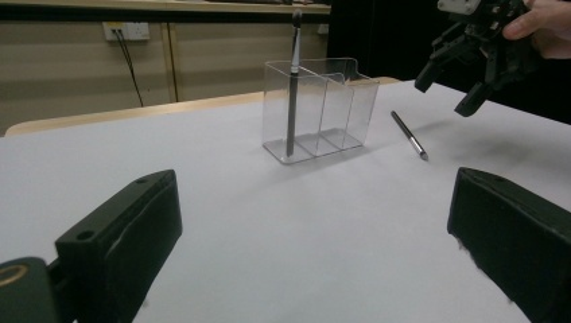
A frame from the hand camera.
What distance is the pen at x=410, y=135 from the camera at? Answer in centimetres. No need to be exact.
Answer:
Estimated at 42 centimetres.
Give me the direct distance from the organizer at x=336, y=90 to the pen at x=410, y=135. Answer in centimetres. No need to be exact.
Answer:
17 centimetres
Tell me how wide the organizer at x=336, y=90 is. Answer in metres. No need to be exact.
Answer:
Best guess: 0.13 metres.
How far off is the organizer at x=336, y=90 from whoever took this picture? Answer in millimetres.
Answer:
It's 311 millimetres away.
